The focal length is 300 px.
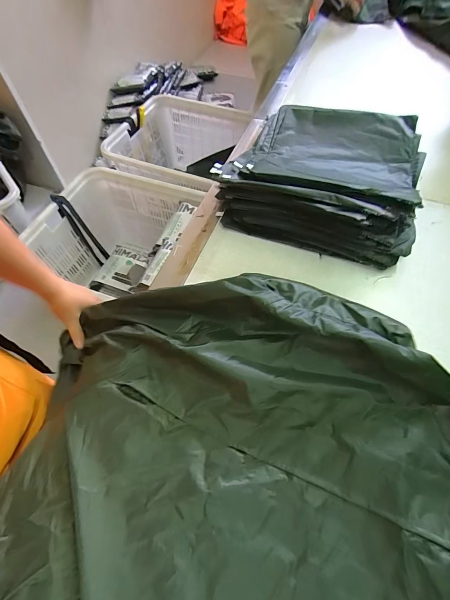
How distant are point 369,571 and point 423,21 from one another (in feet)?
5.052

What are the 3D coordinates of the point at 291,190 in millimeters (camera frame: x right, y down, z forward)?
(105, -172, 472)

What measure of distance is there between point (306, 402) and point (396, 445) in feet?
0.334

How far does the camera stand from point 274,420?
1.127 ft

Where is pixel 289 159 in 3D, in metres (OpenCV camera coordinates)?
(0.130, -0.285, 0.606)

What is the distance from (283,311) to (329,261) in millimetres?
182

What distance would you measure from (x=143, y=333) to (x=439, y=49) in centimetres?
113.9

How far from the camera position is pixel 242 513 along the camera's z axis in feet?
1.001

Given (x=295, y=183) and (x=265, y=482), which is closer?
(x=265, y=482)

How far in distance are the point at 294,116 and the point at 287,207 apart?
0.986 feet

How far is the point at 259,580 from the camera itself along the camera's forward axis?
27.9 cm

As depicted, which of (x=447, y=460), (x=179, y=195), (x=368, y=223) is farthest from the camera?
(x=179, y=195)

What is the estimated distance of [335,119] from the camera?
642 mm

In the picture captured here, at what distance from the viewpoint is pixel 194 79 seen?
2159 mm

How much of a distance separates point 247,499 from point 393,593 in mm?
148

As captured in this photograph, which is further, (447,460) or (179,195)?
(179,195)

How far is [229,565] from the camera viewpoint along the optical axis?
284 millimetres

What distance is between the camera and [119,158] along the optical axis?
131.8 cm

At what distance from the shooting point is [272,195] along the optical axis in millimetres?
485

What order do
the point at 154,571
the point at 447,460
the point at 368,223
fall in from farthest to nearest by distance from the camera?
the point at 368,223, the point at 447,460, the point at 154,571

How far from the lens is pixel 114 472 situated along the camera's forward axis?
1.070 feet

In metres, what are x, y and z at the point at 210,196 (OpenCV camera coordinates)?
(-0.027, -0.196, 0.565)

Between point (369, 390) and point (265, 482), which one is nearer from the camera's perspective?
point (265, 482)
